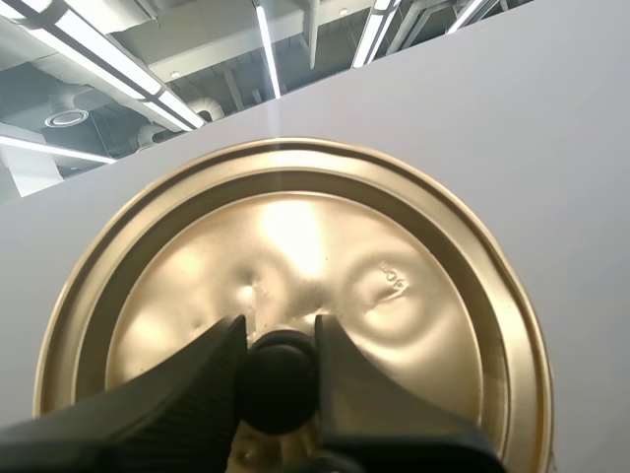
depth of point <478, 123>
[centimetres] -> approx. 35.7 cm
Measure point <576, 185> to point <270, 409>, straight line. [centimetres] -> approx. 34.5 cm
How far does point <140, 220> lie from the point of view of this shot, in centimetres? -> approx. 14.3 cm
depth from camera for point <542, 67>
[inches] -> approx. 14.7 in
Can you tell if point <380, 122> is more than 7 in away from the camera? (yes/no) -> yes
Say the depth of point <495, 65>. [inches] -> approx. 14.8 in
